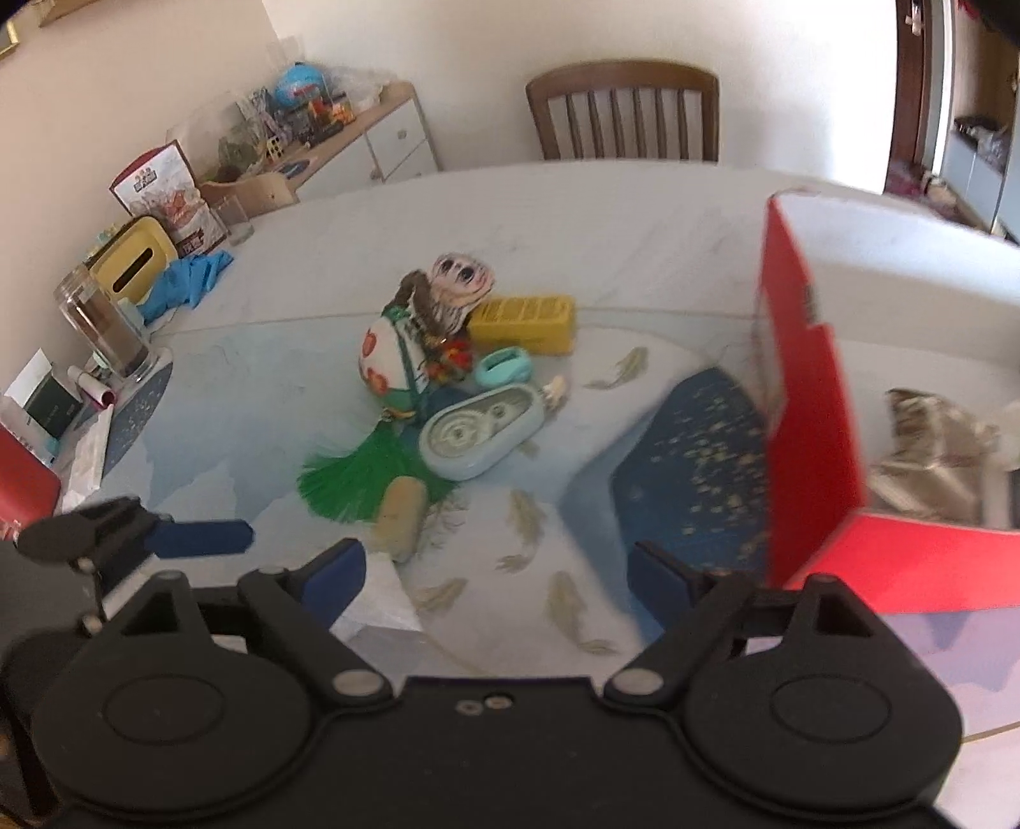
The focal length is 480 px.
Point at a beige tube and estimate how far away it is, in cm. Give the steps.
Location: (400, 516)
Edge pixels: (379, 509), (423, 526)
Size in pixels = sqrt((423 - 379)^2 + (526 - 509)^2) = 47 px
Real size: about 2.8 cm
Depth = focal length * real size / size in pixels = 480 * 2.8 / 47 = 28.6 cm
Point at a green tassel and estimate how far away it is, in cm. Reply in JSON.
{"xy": [359, 478], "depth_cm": 30.9}
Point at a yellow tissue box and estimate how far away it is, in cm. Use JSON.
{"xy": [133, 261], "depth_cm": 57.4}
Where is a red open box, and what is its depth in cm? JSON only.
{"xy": [813, 414], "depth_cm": 16.8}
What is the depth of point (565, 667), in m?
0.212
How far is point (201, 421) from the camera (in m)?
0.401
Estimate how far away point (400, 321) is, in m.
0.310
